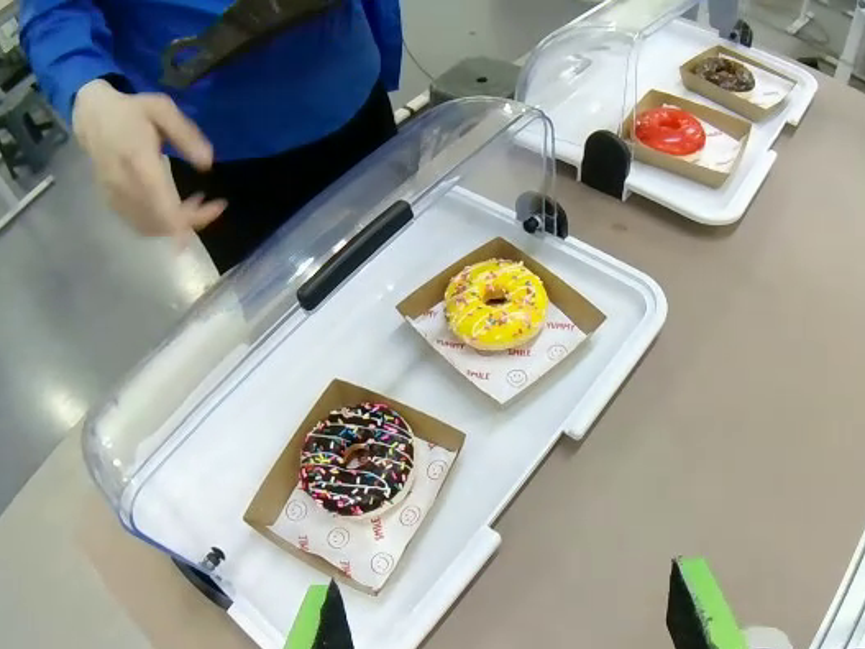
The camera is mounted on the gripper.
<question>camera to the chocolate sprinkled donut seen at <356, 460> distance pls</question>
<answer>approximately 0.446 m</answer>
<question>width of the yellow donut seen at <494, 299>?</question>
<answer>approximately 0.089 m</answer>
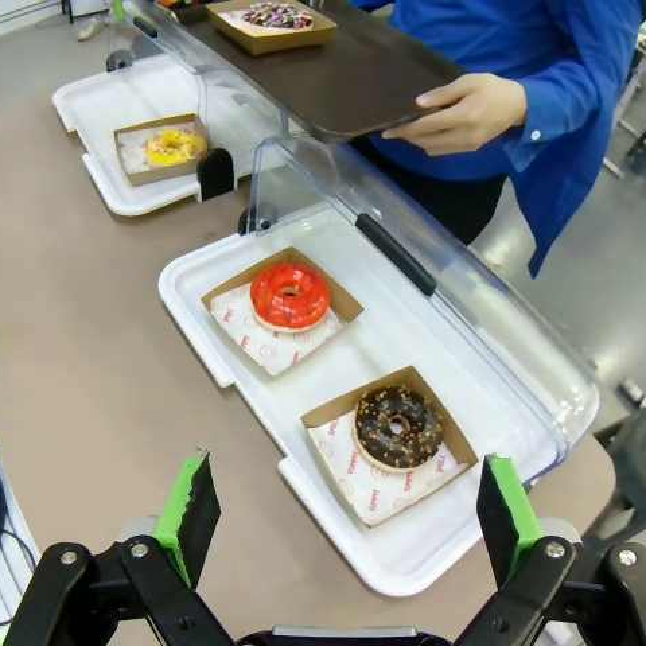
<question>camera to the red glazed donut seen at <290, 295> distance pls</question>
<answer>approximately 0.554 m</answer>
<question>width of the chocolate donut seen at <404, 450>?</question>
<answer>approximately 0.090 m</answer>
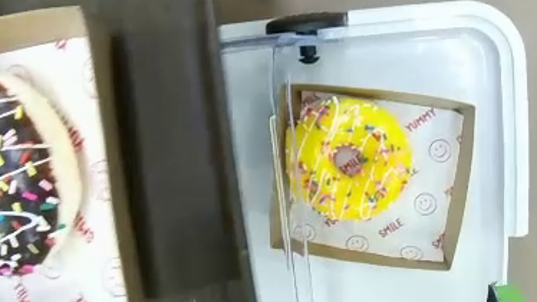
<question>camera to the donut seen at <348, 148> distance pls</question>
<answer>approximately 0.376 m</answer>
<question>width of the donut seen at <348, 148>?</question>
<answer>approximately 0.092 m</answer>
